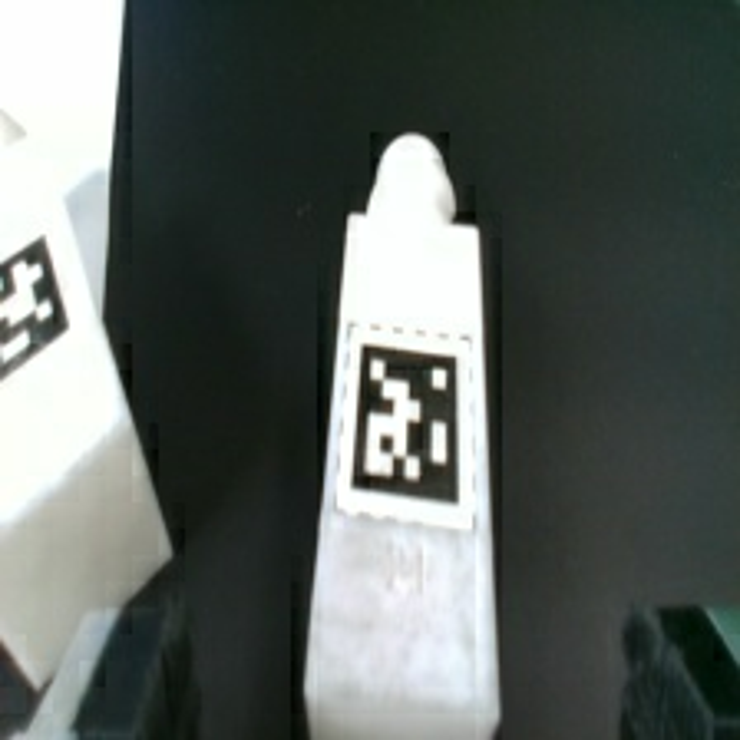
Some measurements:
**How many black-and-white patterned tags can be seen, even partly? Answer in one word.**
Two

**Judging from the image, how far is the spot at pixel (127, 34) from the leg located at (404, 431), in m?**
0.160 metres

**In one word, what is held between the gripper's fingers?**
Nothing

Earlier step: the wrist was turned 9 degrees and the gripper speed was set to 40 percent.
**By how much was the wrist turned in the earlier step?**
9 degrees

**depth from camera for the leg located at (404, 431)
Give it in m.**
0.097 metres

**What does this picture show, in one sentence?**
A long white block with a rounded tip lies on a dark surface, with more white pieces at the left edge and dark gripper fingertips in the lower corners.

